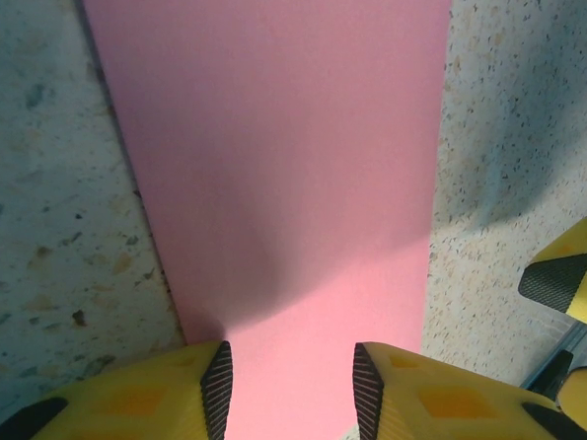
Checking: how far is the spot at pixel (185, 6) from the paper at (277, 160)?
Answer:
3.5 centimeters
How much distance separates the camera from the spot at pixel (312, 223)?
Answer:
10.0 centimeters
Please verify whether the lens is less than 13 centimeters from the spot at pixel (225, 12). True or false?
Answer:
True
7.2 centimeters — is the spot at pixel (574, 257) closer than that to the camera? True or false?
Answer:
False
Depth check: which is nearer the camera, the spot at pixel (329, 40) or the spot at pixel (16, 308)?
Answer:
The spot at pixel (16, 308)
How much is the distance from the spot at pixel (329, 40) to the spot at pixel (409, 34)?
Answer:
2.9 centimeters
the depth at the paper at (277, 160)?
Answer:
8.6 centimeters
